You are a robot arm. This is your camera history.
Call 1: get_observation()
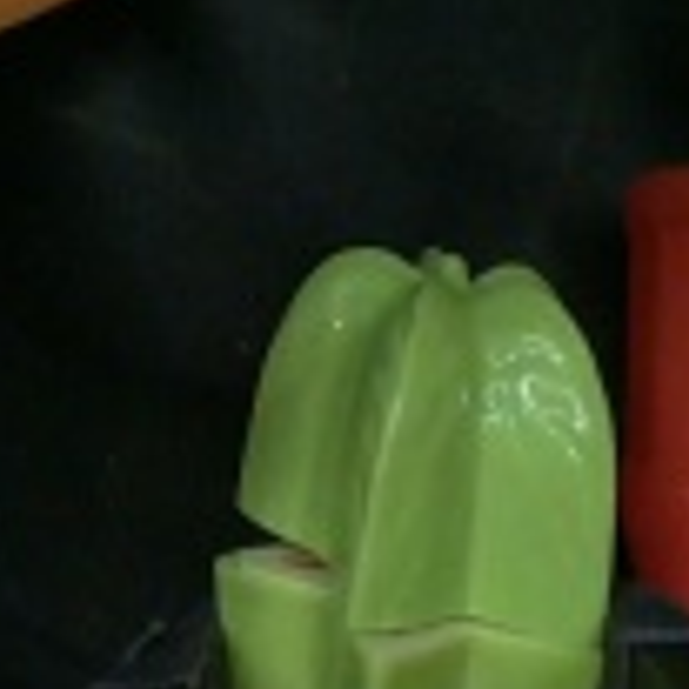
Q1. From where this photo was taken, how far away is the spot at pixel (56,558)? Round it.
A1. 18 centimetres.

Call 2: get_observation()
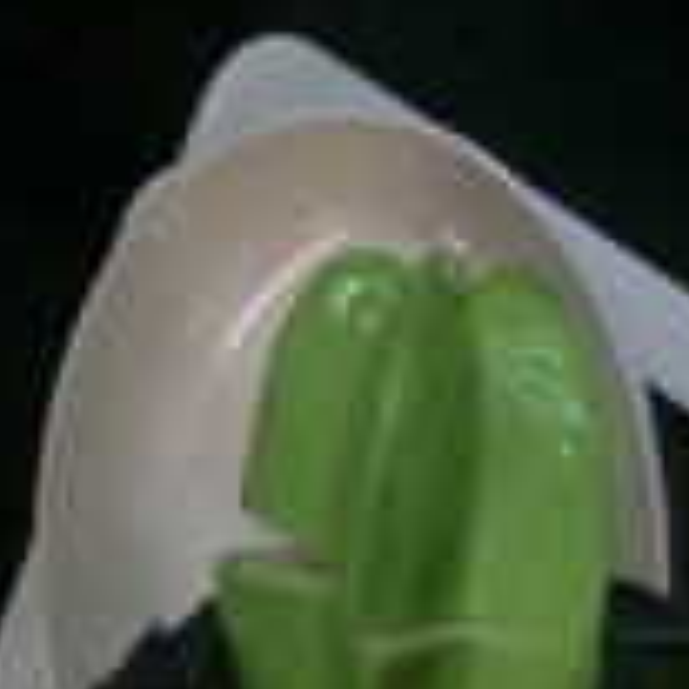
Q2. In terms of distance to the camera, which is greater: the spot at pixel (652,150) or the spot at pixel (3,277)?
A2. The spot at pixel (3,277).

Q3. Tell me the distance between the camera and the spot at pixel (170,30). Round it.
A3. 26 centimetres.

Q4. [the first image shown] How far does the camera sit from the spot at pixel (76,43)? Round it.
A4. 19 centimetres.

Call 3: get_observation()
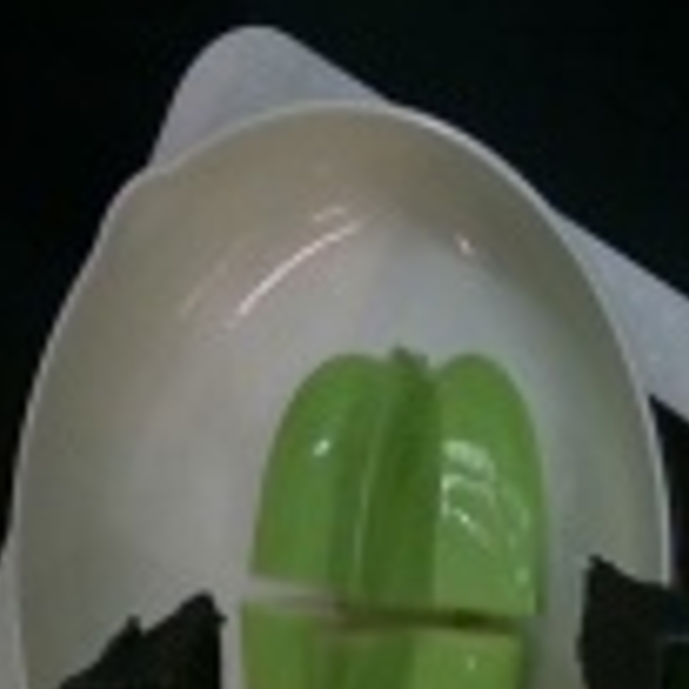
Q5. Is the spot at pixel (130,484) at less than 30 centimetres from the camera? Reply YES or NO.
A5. YES.

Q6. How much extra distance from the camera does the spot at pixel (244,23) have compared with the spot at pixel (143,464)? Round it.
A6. 4 centimetres.

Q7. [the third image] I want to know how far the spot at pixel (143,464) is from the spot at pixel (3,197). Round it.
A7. 9 centimetres.

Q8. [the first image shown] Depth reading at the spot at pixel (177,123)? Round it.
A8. 18 centimetres.

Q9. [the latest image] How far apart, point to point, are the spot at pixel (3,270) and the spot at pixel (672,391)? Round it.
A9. 16 centimetres.

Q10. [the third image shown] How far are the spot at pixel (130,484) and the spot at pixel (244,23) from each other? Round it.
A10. 9 centimetres.

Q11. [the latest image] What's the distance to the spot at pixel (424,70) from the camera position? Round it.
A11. 23 centimetres.

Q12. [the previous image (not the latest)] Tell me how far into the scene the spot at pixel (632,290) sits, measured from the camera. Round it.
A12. 19 centimetres.

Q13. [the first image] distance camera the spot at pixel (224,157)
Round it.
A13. 18 centimetres.

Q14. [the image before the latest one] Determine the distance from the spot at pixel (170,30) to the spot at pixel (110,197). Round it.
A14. 3 centimetres.

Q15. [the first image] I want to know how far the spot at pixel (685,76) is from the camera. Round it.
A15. 18 centimetres.

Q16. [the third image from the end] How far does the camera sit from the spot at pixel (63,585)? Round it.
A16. 18 centimetres.

